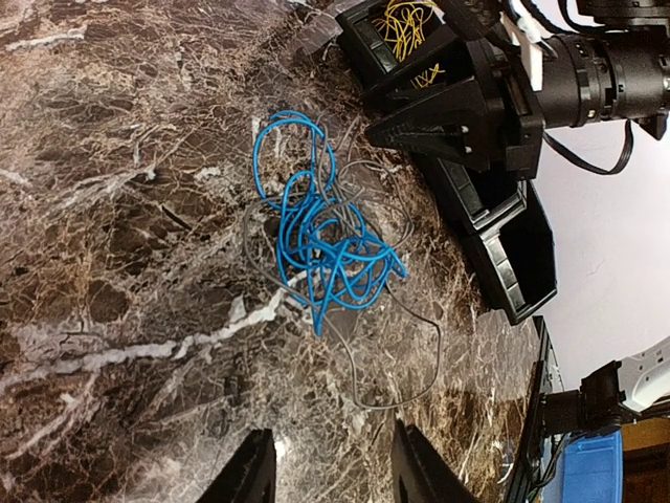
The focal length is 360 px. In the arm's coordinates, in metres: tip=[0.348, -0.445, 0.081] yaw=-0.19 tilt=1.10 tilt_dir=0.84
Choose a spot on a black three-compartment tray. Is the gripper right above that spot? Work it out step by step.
Black three-compartment tray: at (494, 212)
Where the gripper would land: (224, 431)
Error right in the image ~ 0.230 m
Error up in the image ~ 0.183 m
Image right, in the arm's axes = (cos(yaw), sin(yaw)) = (cos(-0.19), sin(-0.19)) = (0.982, -0.189)
Image up, in the arm's axes = (-sin(yaw), cos(yaw)) = (0.189, 0.982)
Move = error right * image right + error up * image up = 0.230 * (0.982, -0.189) + 0.183 * (0.189, 0.982) = (0.260, 0.136) m
New position = tip + move = (0.348, -0.445) + (0.260, 0.136) = (0.608, -0.309) m
Distance to move = sqrt(0.260**2 + 0.136**2) = 0.293 m
Lined up (within 0.02 m)? 0.293 >= 0.02, so no
